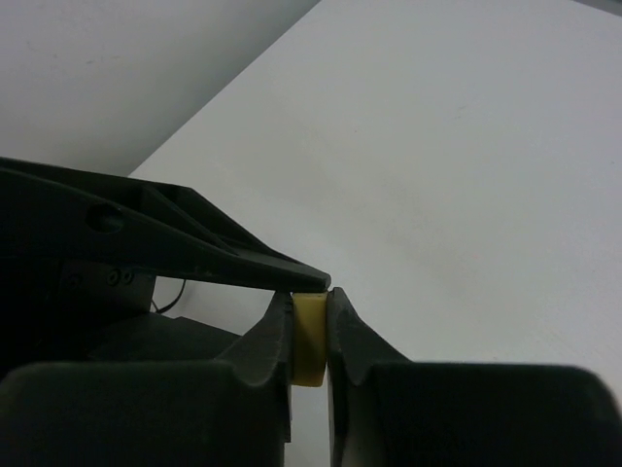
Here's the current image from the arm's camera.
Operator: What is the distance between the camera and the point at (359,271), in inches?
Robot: about 17.8 inches
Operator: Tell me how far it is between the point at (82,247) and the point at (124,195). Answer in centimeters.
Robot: about 3.9 centimeters
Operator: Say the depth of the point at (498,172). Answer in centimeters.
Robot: about 44.8 centimeters
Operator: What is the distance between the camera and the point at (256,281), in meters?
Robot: about 0.129 meters
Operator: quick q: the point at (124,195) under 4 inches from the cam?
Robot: no
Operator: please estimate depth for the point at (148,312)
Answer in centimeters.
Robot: about 17.3 centimeters
